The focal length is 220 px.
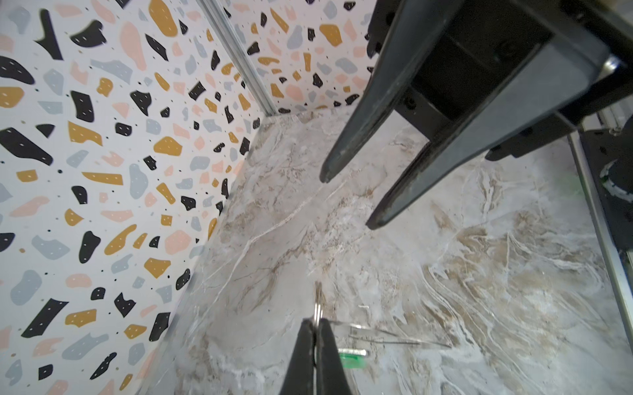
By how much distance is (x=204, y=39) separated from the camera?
56.7 cm

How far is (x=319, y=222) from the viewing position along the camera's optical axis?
48.6 centimetres

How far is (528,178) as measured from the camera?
1.250ft

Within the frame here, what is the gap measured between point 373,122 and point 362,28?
590 millimetres

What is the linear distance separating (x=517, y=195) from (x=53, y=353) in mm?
802

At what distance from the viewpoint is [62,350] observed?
1.187 ft

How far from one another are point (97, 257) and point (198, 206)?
21.8 cm

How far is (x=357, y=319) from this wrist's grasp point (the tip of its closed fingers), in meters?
0.314

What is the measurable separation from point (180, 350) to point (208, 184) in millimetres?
364

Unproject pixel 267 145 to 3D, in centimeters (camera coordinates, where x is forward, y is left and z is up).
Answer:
(68.0, 13.6, 18.0)

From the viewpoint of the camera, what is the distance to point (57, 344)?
35.7cm

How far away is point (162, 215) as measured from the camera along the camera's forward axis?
49.8cm

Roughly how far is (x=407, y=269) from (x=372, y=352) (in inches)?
5.34

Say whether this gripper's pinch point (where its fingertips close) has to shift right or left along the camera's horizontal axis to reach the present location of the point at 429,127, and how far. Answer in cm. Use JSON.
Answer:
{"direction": "right", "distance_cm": 7.0}

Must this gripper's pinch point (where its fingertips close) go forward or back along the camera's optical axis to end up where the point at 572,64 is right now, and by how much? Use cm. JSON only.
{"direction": "back", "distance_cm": 2.4}

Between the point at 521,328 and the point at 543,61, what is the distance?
0.366 m

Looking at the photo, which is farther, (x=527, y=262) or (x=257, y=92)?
(x=257, y=92)

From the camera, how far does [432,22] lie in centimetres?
7.6

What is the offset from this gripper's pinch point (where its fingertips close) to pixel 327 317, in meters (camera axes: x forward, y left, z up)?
(0.296, -0.028, -0.129)

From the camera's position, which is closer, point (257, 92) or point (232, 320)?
point (232, 320)

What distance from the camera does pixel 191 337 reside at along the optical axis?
46.4cm

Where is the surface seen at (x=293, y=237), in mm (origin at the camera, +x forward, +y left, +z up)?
(491, 41, -61)

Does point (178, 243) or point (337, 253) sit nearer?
point (337, 253)

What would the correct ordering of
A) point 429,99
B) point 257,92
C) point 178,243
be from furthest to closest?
point 257,92 → point 178,243 → point 429,99

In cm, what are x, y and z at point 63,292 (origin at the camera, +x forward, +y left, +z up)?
(36.2, 40.8, -12.9)

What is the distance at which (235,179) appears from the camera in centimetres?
68.3

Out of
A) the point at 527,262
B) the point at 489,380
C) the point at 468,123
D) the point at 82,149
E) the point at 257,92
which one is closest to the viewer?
the point at 468,123
